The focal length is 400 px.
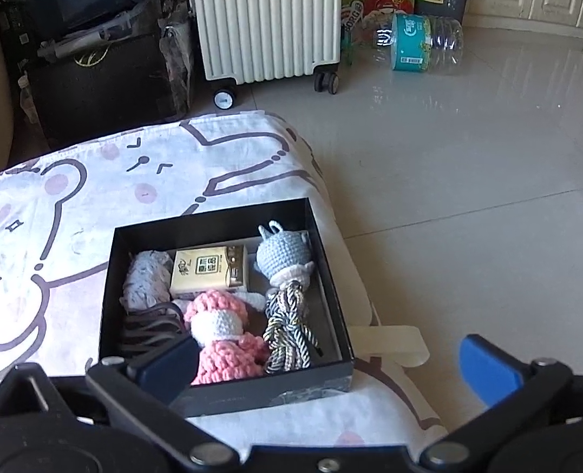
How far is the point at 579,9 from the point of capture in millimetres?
1354

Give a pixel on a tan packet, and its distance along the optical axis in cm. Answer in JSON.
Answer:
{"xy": [208, 272], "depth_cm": 38.2}

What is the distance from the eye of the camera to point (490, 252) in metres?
0.635

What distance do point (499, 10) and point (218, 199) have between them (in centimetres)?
158.0

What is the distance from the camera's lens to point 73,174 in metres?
0.558

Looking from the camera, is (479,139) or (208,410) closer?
(208,410)

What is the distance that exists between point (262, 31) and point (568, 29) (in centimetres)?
160.4

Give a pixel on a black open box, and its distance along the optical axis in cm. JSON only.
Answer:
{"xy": [105, 313], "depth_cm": 31.3}

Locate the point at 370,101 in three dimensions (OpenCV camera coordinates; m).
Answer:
(0.196, -0.344, 0.971)

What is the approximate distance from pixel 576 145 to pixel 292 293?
937mm

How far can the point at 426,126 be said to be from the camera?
889mm

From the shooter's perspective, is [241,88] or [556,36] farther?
[556,36]

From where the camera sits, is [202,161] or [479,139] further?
[479,139]

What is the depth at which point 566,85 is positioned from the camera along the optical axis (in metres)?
1.079

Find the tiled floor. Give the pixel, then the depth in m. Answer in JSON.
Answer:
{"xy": [514, 199], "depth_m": 0.717}

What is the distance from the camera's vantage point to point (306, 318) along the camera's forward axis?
0.335m

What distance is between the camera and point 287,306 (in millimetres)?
337

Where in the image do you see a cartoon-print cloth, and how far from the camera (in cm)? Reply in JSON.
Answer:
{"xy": [27, 232], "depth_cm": 48.6}

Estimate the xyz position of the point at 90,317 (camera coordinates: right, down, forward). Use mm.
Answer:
(-217, 85, 387)

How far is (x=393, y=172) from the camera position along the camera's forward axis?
0.783m

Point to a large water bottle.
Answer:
[422, 42]

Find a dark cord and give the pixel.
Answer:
(151,329)

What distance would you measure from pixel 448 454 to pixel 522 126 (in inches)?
41.95
